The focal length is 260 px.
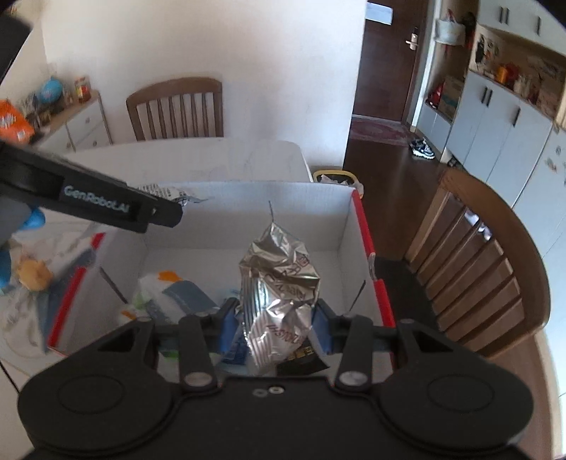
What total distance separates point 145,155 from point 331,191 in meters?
0.47

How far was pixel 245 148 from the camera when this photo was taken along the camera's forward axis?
1.800 ft

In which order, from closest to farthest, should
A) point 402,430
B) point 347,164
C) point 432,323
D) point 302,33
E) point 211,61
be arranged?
point 402,430 < point 432,323 < point 302,33 < point 211,61 < point 347,164

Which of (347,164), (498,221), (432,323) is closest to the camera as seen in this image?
(498,221)

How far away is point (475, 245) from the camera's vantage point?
1381mm

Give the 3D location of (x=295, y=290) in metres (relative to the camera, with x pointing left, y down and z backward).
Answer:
(-0.009, 0.023, -0.124)

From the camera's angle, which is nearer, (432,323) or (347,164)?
(432,323)

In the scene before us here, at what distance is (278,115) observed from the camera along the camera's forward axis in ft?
3.81

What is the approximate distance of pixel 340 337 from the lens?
9.6 cm

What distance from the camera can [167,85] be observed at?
0.95 meters

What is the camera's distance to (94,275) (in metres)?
0.22

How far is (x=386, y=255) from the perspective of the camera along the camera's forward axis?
4.453ft

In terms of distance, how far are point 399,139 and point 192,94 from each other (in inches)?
83.53

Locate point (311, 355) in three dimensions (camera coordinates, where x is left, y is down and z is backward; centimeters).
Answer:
(-3.2, 10.7, -23.0)

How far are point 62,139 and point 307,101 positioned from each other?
114.4 centimetres

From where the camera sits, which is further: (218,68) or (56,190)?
(218,68)

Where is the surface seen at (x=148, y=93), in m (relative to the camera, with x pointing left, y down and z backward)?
(0.580, -0.663, -0.939)

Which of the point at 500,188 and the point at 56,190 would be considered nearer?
the point at 56,190

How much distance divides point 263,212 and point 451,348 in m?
0.26

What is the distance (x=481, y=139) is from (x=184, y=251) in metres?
2.18

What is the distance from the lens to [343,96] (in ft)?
3.53

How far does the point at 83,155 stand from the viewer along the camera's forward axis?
0.56m

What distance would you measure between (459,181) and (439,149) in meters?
2.07
